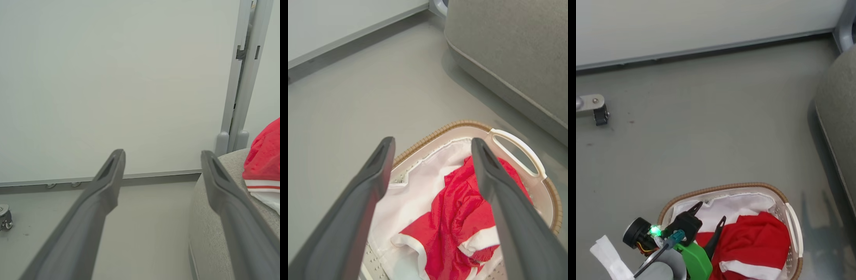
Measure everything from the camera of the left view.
In terms of distance from the camera, by what margin does the spot at (217, 119) exceed the spot at (82, 225)? Answer in a sentence. -> Taking the spot at (82, 225) as the reference, the spot at (217, 119) is farther away by 21.0 inches.
The spot at (223, 203) and the spot at (263, 151): which of them is farther from the lens? Answer in a sentence. -> Comparing how far the spot at (223, 203) and the spot at (263, 151) are from the camera, the farther is the spot at (263, 151).
I need the actual distance from the spot at (181, 145) to the spot at (217, 119), not the on-screen one. Answer in a sentence. -> A string stretched from the spot at (181, 145) to the spot at (217, 119) would measure 5.7 inches.
Need depth of the spot at (181, 145) from the camera. Answer in a sentence. -> Relative to the camera, the spot at (181, 145) sits at a depth of 25.5 inches.
